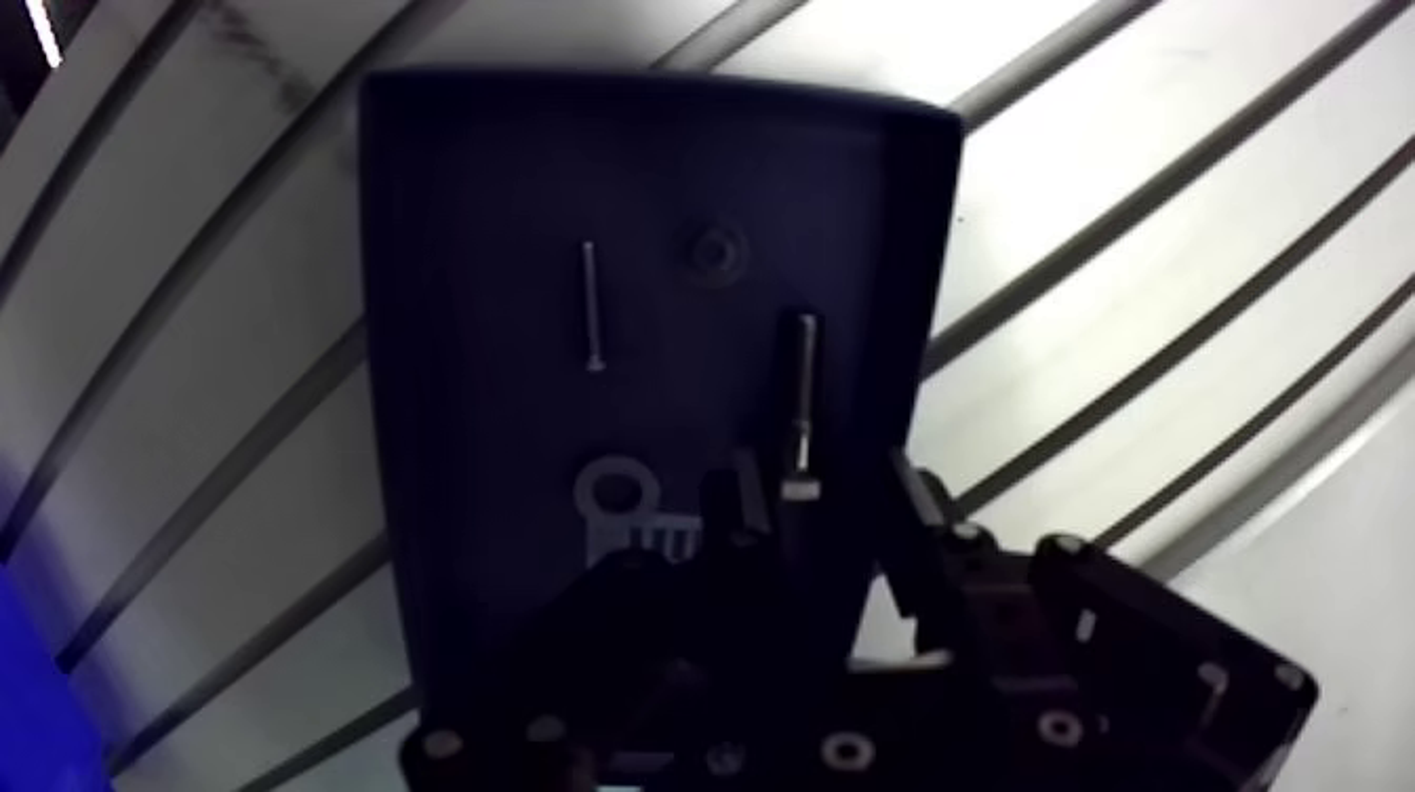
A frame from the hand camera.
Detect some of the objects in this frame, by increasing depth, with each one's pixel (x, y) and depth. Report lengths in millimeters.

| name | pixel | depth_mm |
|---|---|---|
| dark blue tray | [565, 272] | 189 |
| metal screw | [594, 361] | 195 |
| metal screw | [799, 483] | 198 |

